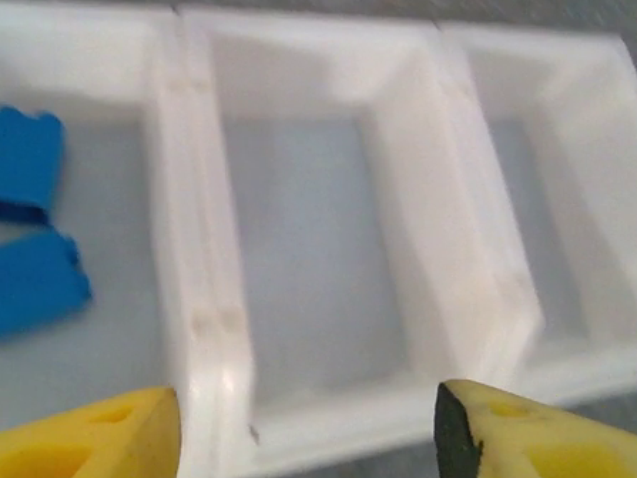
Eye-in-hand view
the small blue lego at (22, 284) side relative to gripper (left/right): Left.
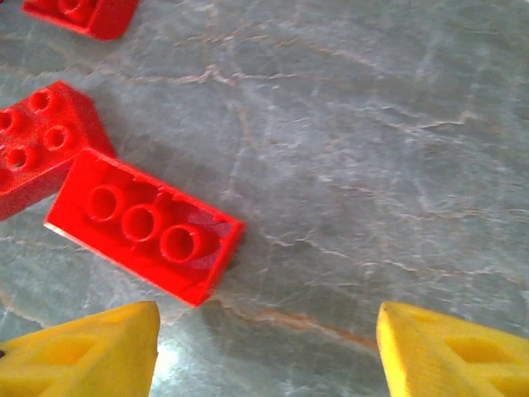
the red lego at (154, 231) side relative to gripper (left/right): Left.
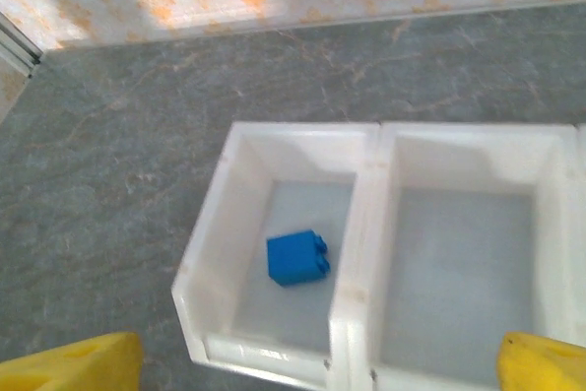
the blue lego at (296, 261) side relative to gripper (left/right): Left.
